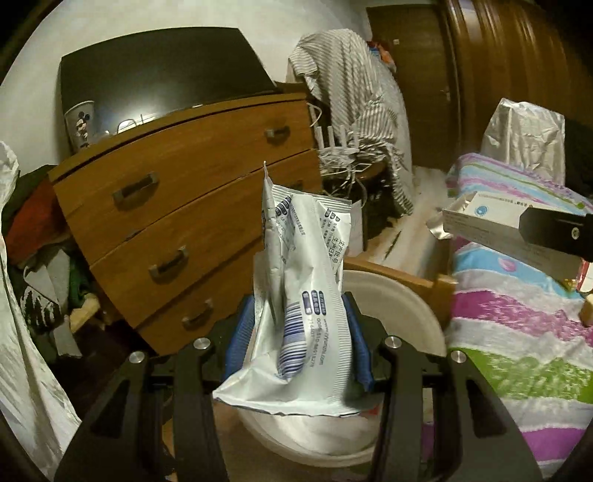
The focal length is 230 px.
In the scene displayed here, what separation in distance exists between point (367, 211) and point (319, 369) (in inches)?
44.57

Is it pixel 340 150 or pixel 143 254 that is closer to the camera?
pixel 143 254

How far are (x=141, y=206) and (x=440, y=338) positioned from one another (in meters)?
0.550

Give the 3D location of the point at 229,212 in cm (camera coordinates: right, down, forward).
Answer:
(-18.1, -8.5, 57.2)

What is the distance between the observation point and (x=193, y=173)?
46.7 centimetres

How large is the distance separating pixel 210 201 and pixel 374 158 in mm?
988

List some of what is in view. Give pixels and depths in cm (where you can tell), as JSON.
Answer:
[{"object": "dark TV", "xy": [155, 70]}, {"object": "silver foil bag", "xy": [523, 134]}, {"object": "white round bin", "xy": [408, 310], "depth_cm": 26.0}, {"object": "striped shirt", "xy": [355, 100], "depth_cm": 112.6}, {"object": "crumpled silver-white foil packet", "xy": [303, 297], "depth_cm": 8.7}]

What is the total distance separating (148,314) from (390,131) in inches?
57.19

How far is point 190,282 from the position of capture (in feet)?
1.701

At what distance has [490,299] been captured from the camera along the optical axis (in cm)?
24.2

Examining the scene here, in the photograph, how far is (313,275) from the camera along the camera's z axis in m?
0.095

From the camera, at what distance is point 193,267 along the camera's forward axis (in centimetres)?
51.8

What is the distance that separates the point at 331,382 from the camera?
0.235 ft

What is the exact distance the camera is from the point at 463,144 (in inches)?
62.18

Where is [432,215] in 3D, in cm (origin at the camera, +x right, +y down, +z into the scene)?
(96.0, -21.4, 142.4)

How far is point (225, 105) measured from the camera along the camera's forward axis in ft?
1.554

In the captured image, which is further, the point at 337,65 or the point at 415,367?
the point at 337,65
